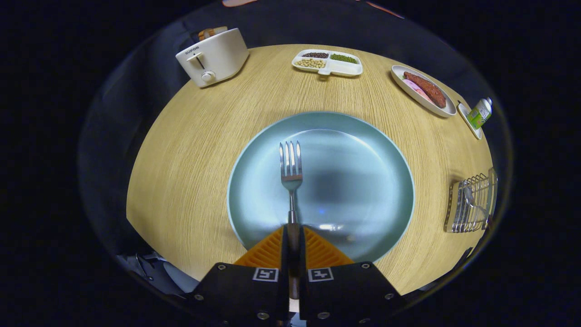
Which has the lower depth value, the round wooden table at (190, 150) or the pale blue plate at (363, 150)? the pale blue plate
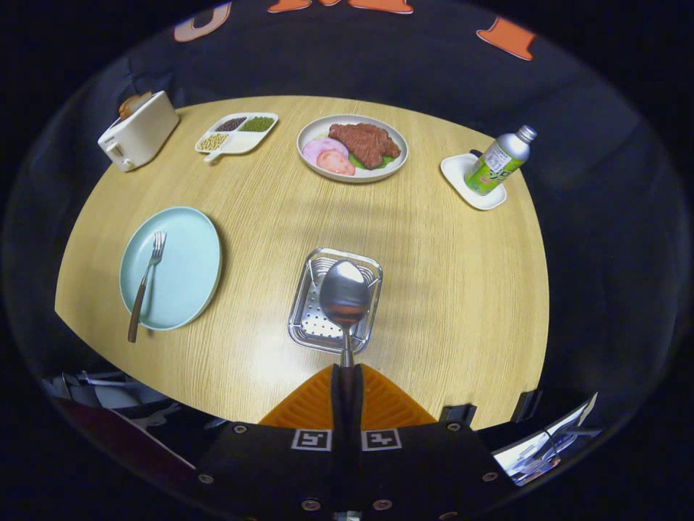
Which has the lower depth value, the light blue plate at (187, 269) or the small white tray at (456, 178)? the light blue plate
